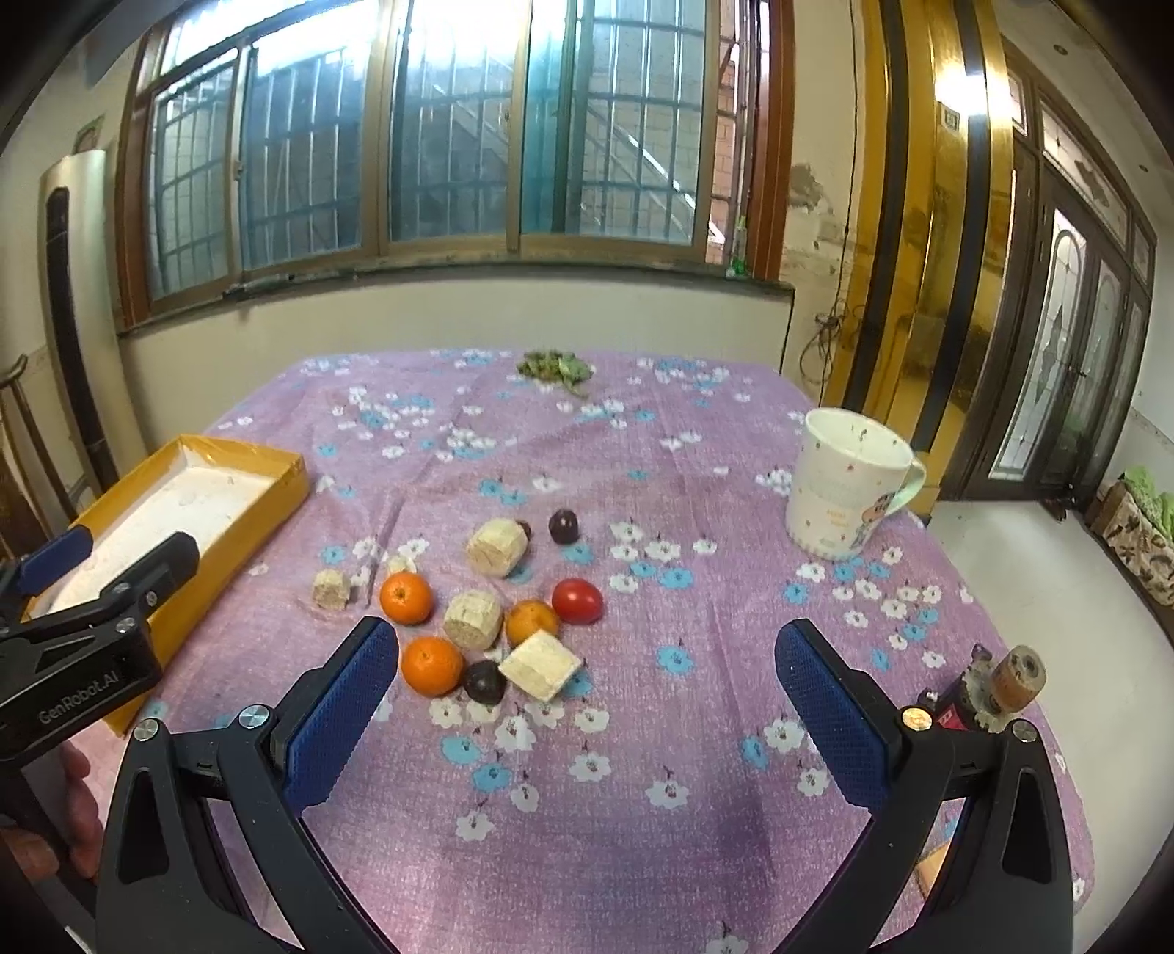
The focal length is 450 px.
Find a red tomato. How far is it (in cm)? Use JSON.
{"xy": [578, 600], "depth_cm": 27.5}
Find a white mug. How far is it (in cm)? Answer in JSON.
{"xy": [852, 485], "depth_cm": 29.5}
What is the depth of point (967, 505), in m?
1.628
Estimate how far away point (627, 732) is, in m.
0.220
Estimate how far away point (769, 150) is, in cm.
101.3
